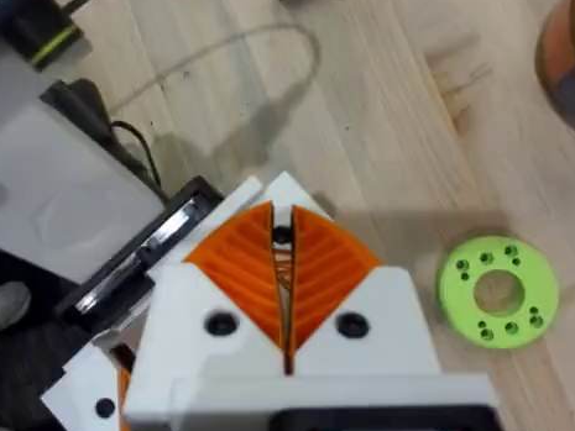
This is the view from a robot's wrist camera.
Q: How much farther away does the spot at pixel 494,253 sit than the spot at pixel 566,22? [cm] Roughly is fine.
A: 5
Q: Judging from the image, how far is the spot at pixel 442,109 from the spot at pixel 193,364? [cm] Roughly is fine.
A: 34
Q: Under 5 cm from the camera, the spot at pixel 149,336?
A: no
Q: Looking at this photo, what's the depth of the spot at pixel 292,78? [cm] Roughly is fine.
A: 40
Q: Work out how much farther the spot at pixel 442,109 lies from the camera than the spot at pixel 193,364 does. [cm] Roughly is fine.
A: 28
